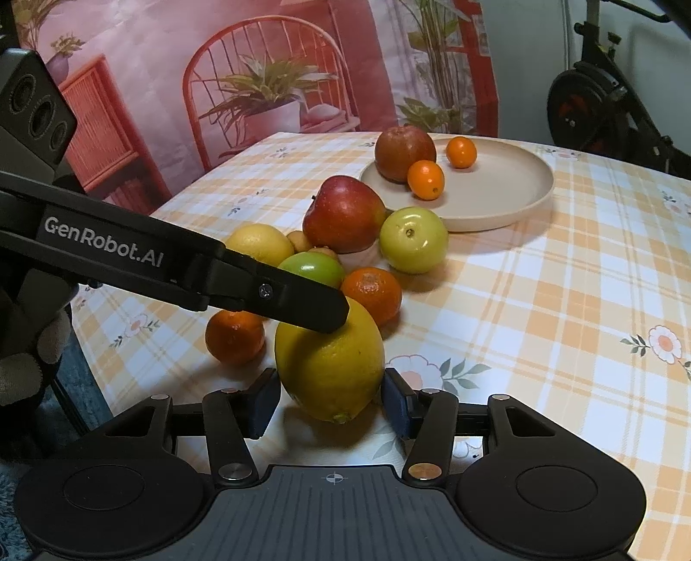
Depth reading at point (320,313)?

0.122 m

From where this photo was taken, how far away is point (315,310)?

0.121 m

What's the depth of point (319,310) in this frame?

0.122 m

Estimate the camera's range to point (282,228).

0.330 m

